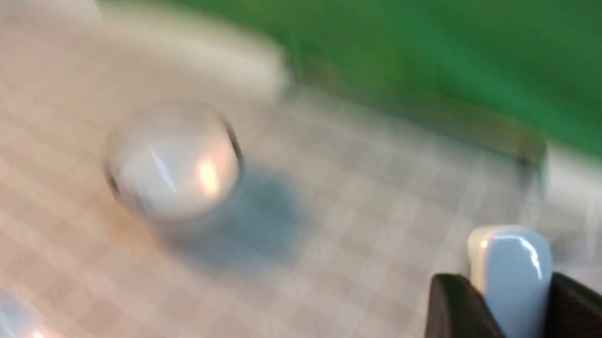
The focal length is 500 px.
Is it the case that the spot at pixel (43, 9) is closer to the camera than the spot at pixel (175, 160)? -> No.
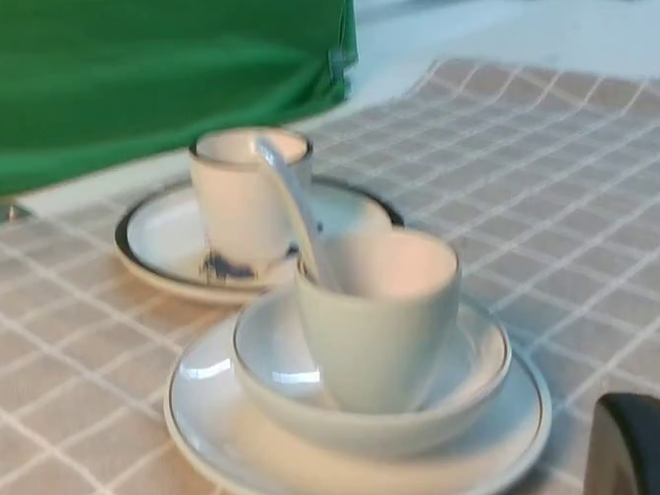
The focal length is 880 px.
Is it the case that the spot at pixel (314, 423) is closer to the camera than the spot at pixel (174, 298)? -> Yes.
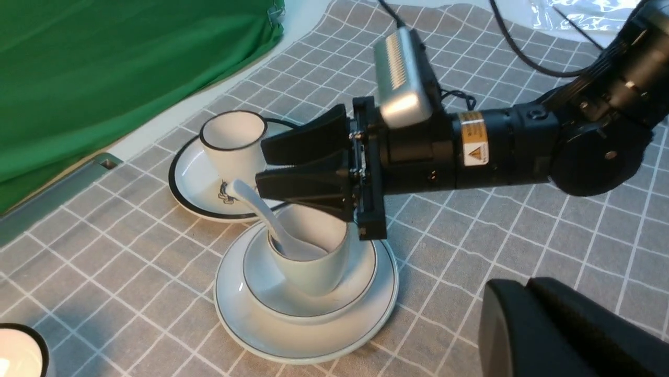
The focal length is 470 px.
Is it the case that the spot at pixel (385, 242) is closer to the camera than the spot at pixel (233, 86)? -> Yes.
